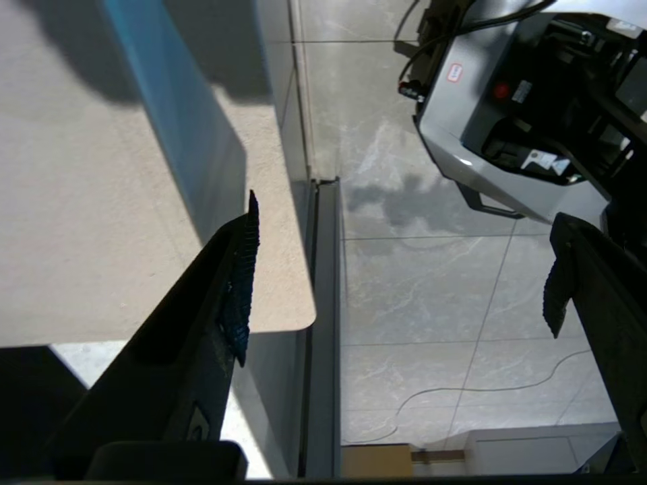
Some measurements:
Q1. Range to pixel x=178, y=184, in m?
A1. 0.192m

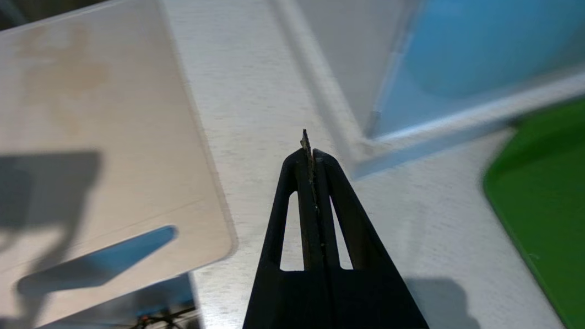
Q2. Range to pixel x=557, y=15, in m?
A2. 0.252m

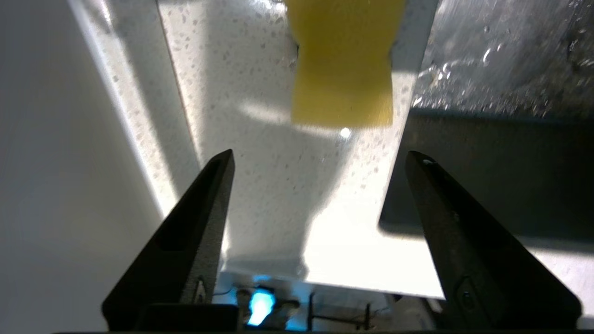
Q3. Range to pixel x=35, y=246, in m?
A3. 0.212m

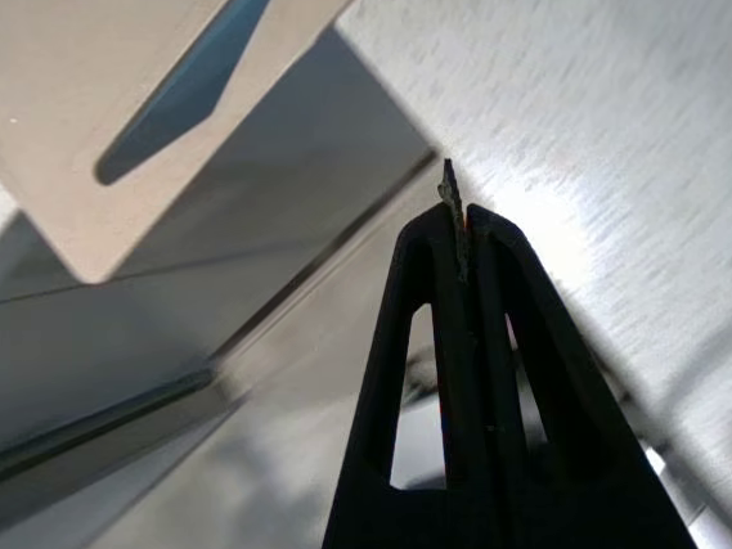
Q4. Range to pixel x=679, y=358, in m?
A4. 0.367m

